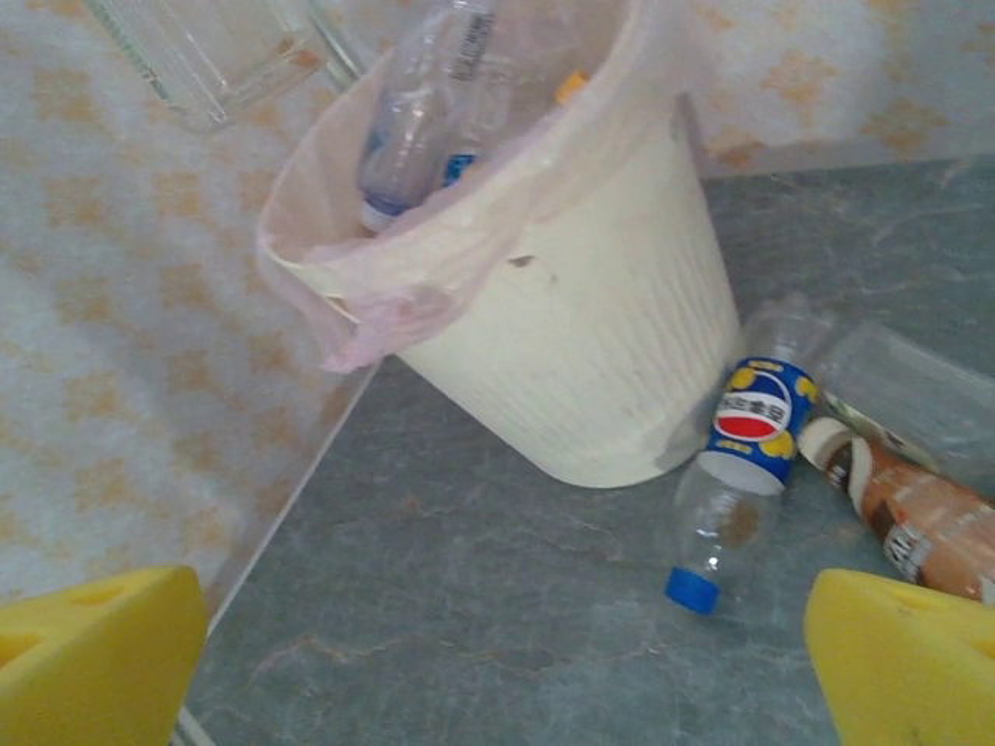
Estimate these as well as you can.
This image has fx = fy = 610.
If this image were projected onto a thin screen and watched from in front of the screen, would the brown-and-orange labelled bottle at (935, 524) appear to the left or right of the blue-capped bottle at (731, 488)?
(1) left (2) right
(2)
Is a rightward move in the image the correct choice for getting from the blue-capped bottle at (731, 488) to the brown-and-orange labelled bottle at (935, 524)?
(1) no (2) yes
(2)
